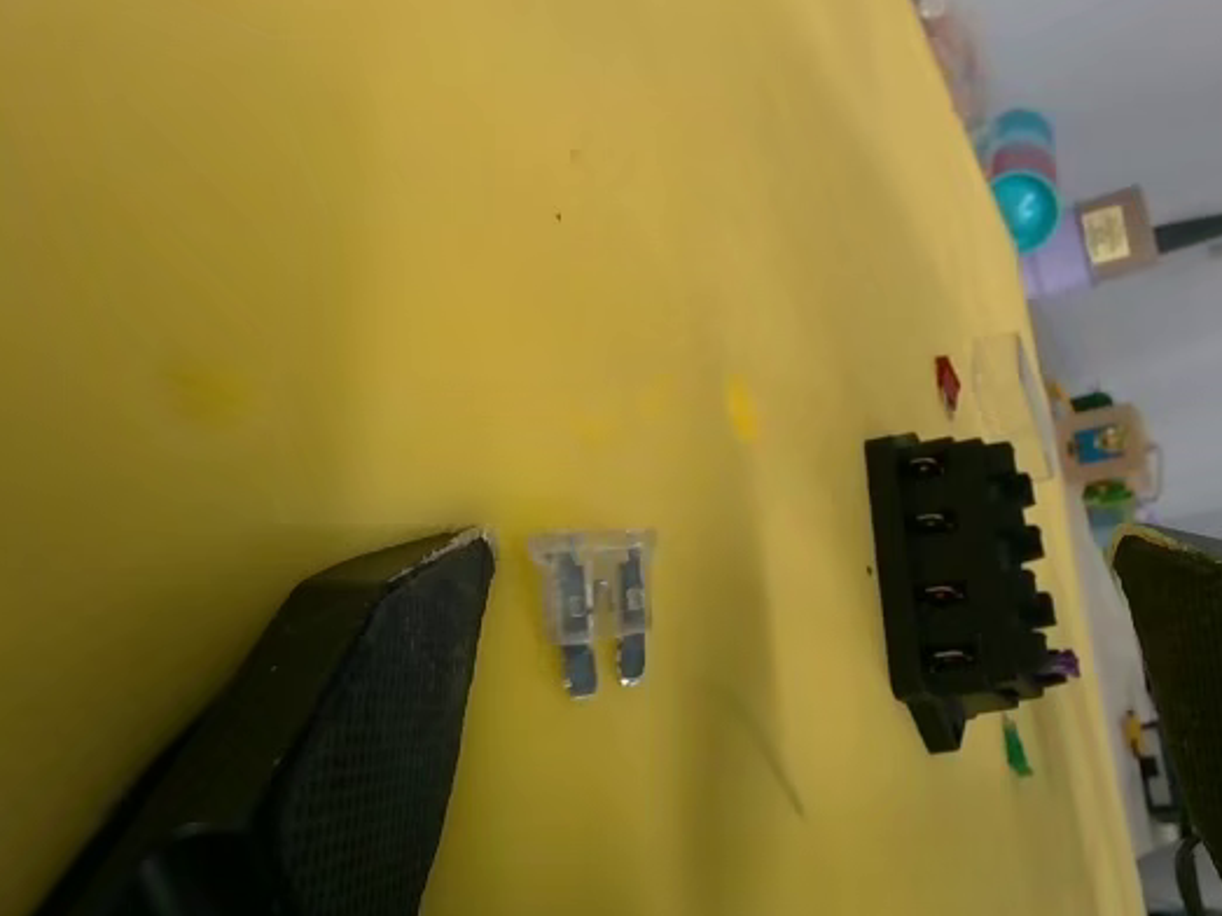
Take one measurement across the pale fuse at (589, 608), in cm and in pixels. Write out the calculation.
Actual size ≈ 1.9 cm
Edge pixels: (589, 531), (589, 695)
Size in the image = 695 − 531 = 164 px
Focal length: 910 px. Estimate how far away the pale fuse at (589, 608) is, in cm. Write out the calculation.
Depth = focal length × actual size / size in the image = 910 × 1.9 / 164 = 10.5 cm
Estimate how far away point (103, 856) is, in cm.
6.1
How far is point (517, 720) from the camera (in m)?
0.096
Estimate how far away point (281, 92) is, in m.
0.090
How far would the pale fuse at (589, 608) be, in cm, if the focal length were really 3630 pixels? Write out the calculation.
Depth = focal length × actual size / size in the image = 3630 × 1.9 / 164 = 42.1 cm
